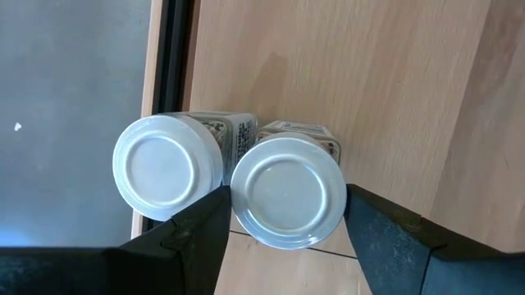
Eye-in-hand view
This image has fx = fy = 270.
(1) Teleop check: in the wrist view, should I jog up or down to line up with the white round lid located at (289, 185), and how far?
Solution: up 0.7cm
